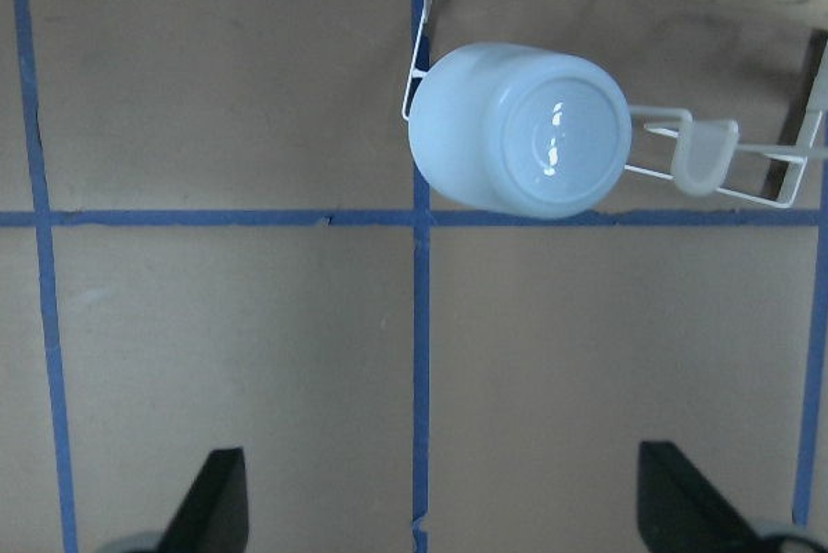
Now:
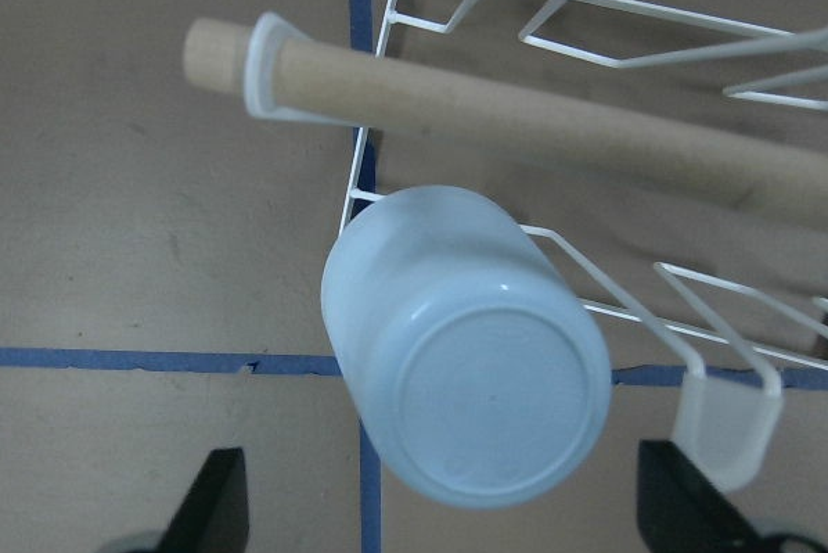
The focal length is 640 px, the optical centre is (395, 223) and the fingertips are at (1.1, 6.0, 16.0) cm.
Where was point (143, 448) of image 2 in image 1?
[236, 290]
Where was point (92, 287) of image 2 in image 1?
[195, 157]
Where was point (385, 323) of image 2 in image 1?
[490, 99]
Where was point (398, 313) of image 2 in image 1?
[498, 91]
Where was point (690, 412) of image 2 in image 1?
[683, 144]
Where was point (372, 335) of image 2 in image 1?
[482, 108]
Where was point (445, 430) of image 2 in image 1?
[533, 162]
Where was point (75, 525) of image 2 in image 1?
[177, 359]
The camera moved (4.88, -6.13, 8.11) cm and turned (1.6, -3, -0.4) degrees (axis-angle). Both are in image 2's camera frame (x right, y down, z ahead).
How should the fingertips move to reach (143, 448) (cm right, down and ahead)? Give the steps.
Match in image 1: (236, 290)
Lens distortion: small
Corrected for the turn = (236, 290) rotated by (-1.6, 3, 0.4) degrees = (270, 306)
Parallax in y = 306 - 448 = -142 px
Pixels from centre = 306 - 223 = 83 px
Depth = (focal length * move down - pixels from centre * move ahead) / parallax = (640 * (-6.13) - 83 * 8.11) / (-142) = (-3923.2 - 673.13) / (-142) = -4596.33 / (-142) = 32.4 cm
Right of the camera = (x - centre x) * depth / focal length = (143 - 395) * 32.4 / 640 = -12.8 cm
Down from the camera = (y - centre y) * depth / focal length = (448 - 223) * 32.4 / 640 = 11.4 cm
From the fingertips = (right, down, depth) - fingertips = (-12.8, 11.4, 32.4) - (1.1, 6.0, 16.0) = (-13.9, 5.4, 16.4) cm
Between the fingers? no
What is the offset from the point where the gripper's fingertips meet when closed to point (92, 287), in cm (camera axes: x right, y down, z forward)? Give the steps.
Match in image 1: (195, 157)
Lens distortion: small
Corrected for the turn = (195, 157) rotated by (-1.6, 3, 0.4) degrees = (232, 175)
Parallax in x = 232 - 92 = 140 px
Pixels from centre = 232 - 395 = -163 px
Depth = (focal length * move right - pixels from centre * move ahead) / parallax = (640 * 4.88 - (-163) * 8.11) / 140 = (3123.2 - (-1321.93)) / 140 = 4445.13 / 140 = 31.8 cm
Right of the camera = (x - centre x) * depth / focal length = (92 - 395) * 31.8 / 640 = -15.1 cm
Down from the camera = (y - centre y) * depth / focal length = (287 - 223) * 31.8 / 640 = 3.2 cm
From the fingertips = (right, down, depth) - fingertips = (-15.1, 3.2, 31.8) - (1.1, 6.0, 16.0) = (-16.2, -2.8, 15.8) cm
Between the fingers? no
